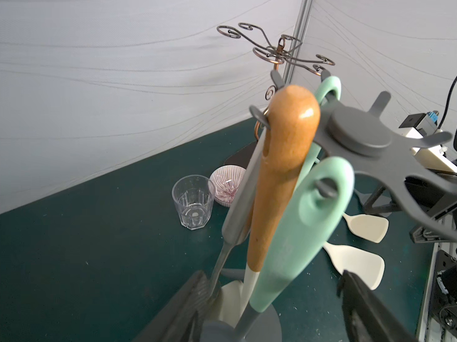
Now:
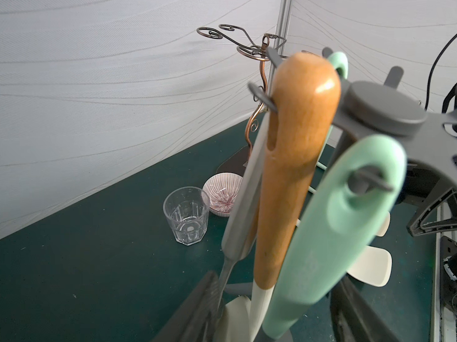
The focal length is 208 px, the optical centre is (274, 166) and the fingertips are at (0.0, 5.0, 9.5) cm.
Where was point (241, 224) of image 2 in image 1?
[241, 214]
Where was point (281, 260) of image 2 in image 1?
[268, 244]
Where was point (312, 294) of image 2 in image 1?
[288, 271]
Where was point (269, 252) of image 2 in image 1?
[260, 238]
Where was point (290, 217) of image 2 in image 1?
[277, 210]
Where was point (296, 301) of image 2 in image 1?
[276, 276]
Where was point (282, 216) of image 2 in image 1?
[271, 210]
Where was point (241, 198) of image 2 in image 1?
[241, 191]
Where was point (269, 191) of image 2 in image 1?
[262, 189]
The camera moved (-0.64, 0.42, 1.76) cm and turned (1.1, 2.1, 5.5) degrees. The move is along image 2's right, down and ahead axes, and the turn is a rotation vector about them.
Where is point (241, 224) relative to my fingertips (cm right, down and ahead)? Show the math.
In image 1: (241, 214)
Lens distortion: small
Corrected for the turn = (241, 214) rotated by (-1.1, -2.1, -5.5) degrees = (238, 222)
Shift in x = 238 - 241 = -3 px, too small to triangulate
Depth by eye ≈ 12.5 cm
Right of the camera ≈ -2.0 cm
Down from the camera ≈ 3.3 cm
From the fingertips = (right, down, depth) - fingertips = (-2.0, 3.3, 12.5) - (0.0, 5.0, 9.5) = (-2.0, -1.7, 3.0) cm
Would the fingertips close on that exact spot? no
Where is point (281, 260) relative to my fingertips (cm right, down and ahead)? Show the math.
In image 1: (268, 244)
Lens distortion: small
Corrected for the turn = (268, 244) rotated by (-1.1, -2.1, -5.5) degrees = (268, 249)
Shift in x = 268 - 281 = -13 px
Pixels from centre = 268 - 274 = -6 px
Depth = (focal length · move right - pixels from centre · move ahead) / shift = (208 · (-0.64) - (-6) · 1.76) / (-13) = (-133.12 - (-10.56)) / (-13) = -122.56 / (-13) = 9.4 cm
Right of the camera ≈ 0.3 cm
Down from the camera ≈ 3.9 cm
From the fingertips = (right, down, depth) - fingertips = (0.3, 3.9, 9.4) - (0.0, 5.0, 9.5) = (0.3, -1.1, -0.1) cm
Would the fingertips close on that exact spot? maybe
